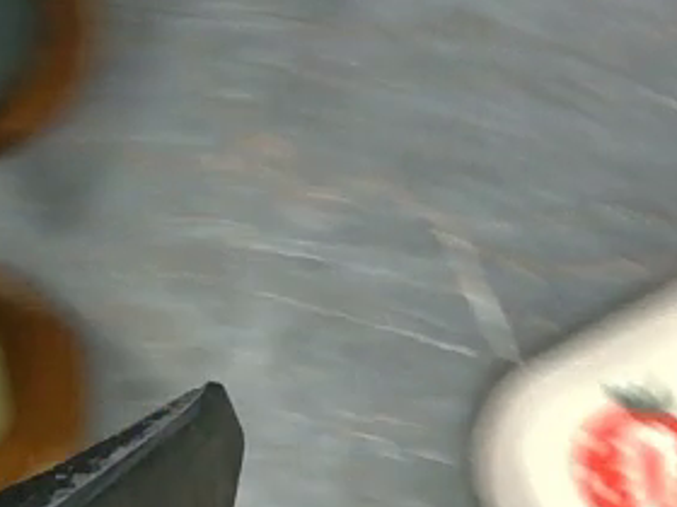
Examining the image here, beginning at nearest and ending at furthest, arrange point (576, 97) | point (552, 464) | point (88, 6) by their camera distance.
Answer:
point (552, 464), point (576, 97), point (88, 6)

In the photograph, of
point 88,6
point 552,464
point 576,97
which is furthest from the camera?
point 88,6

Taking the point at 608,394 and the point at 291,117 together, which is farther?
the point at 291,117

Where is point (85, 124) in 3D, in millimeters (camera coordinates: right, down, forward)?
(-93, -49, 426)

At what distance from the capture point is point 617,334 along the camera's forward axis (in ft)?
1.252

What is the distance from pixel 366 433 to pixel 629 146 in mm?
150

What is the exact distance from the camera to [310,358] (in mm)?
401

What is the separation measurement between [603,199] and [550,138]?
31 millimetres

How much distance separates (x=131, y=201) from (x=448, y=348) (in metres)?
0.132

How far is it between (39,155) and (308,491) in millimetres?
163

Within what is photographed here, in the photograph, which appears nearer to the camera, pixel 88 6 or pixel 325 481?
pixel 325 481

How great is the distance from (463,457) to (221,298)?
0.109 metres

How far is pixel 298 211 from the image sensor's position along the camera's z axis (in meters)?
0.410

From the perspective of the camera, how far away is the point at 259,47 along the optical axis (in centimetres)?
42.2

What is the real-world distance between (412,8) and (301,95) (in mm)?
56

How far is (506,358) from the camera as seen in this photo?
1.283 ft

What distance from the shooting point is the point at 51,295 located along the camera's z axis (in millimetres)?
416

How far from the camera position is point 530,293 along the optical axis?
0.394 meters

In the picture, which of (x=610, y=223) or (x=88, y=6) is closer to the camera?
(x=610, y=223)

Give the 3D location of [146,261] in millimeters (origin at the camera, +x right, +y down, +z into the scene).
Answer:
(-70, 4, 414)

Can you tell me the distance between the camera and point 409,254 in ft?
1.319

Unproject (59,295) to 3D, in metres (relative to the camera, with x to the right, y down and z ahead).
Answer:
(-0.101, 0.016, 0.416)

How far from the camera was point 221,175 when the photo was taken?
416mm
